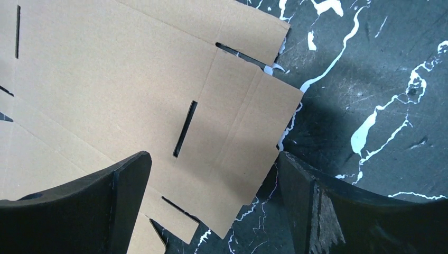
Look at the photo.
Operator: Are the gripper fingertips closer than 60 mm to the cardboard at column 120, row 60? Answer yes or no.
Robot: no
